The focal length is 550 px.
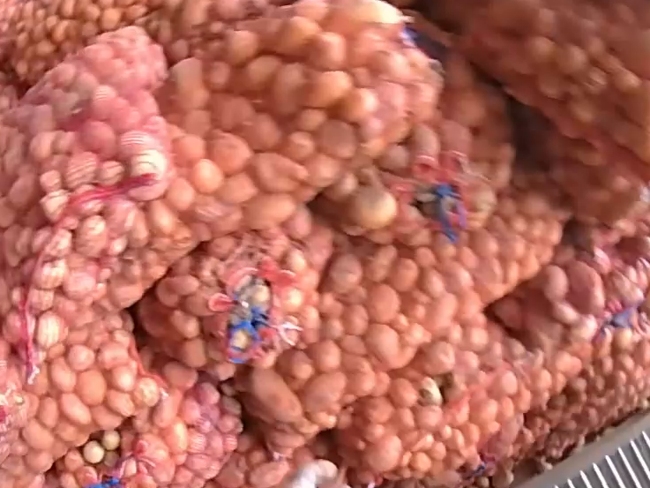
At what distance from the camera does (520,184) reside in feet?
2.840

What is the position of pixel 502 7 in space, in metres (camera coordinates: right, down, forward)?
(0.269, -0.381, 0.767)

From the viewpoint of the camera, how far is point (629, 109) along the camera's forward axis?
617mm

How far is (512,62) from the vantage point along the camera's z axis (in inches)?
28.96

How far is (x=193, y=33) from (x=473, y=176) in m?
0.692

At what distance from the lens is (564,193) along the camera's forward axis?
0.867 meters

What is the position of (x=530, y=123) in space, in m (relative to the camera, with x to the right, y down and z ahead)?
(0.336, -0.209, 0.849)

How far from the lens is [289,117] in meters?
0.756

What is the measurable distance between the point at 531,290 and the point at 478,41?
0.460m

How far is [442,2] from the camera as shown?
39.37 inches

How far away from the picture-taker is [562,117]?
702 millimetres

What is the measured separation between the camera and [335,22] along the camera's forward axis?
0.748m

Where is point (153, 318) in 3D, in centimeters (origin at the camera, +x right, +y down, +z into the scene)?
(-29.8, 12.3, 90.5)

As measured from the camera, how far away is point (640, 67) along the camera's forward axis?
60.1 centimetres
